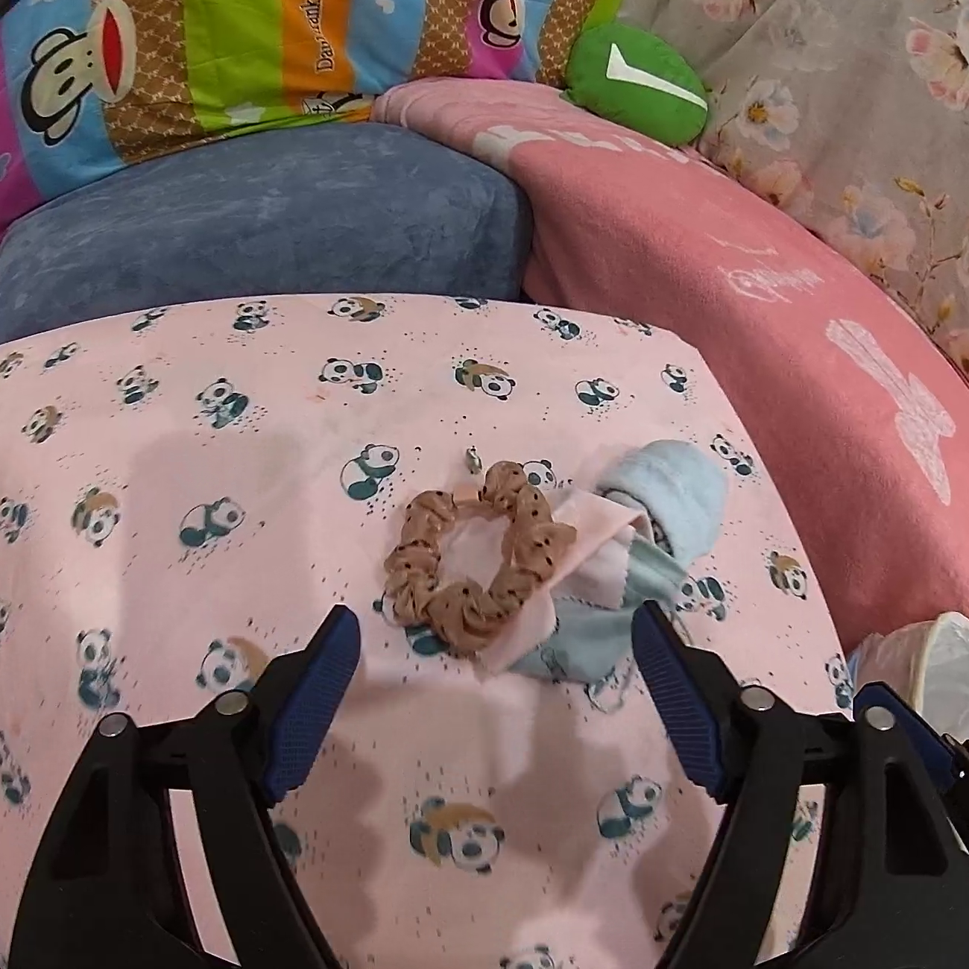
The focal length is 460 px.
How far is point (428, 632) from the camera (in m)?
0.174
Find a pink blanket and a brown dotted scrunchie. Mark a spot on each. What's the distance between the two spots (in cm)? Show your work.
Pink blanket: at (762, 294), depth ≈ 35.5 cm
Brown dotted scrunchie: at (464, 613), depth ≈ 15.2 cm
Gap across the image ≈ 34.7 cm
Depth gap = 35.5 − 15.2 = 20.3 cm
Straight-line distance = √(gap across the image² + depth gap²) = √(34.7² + 20.3²) = 40.2 cm
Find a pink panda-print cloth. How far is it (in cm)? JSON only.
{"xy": [141, 506], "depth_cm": 16.9}
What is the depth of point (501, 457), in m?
0.230
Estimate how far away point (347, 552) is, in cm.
18.4
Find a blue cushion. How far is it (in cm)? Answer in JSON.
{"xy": [323, 206], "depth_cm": 39.0}
